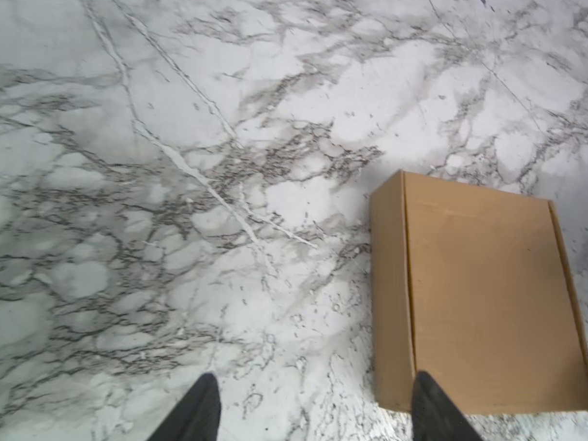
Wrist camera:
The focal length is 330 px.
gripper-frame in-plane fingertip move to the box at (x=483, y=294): 11.9 centimetres to the right, then 6.5 centimetres down
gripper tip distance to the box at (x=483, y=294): 17.5 centimetres
